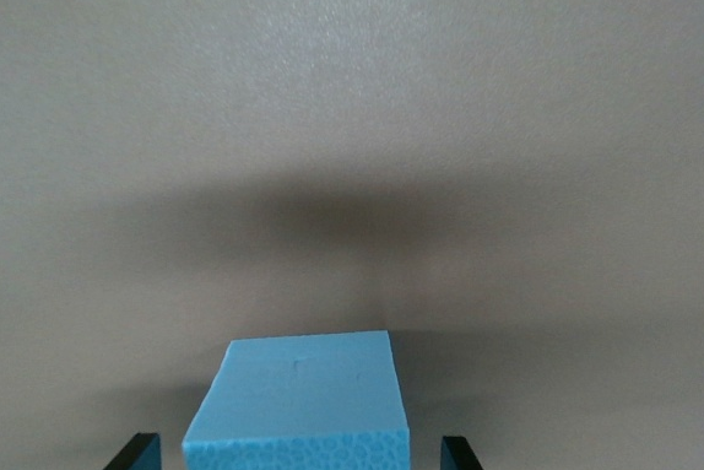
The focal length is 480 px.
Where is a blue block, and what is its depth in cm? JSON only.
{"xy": [297, 455], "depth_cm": 12.1}
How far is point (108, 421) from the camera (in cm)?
19.1
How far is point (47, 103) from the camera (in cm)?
15.2
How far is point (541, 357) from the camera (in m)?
0.179
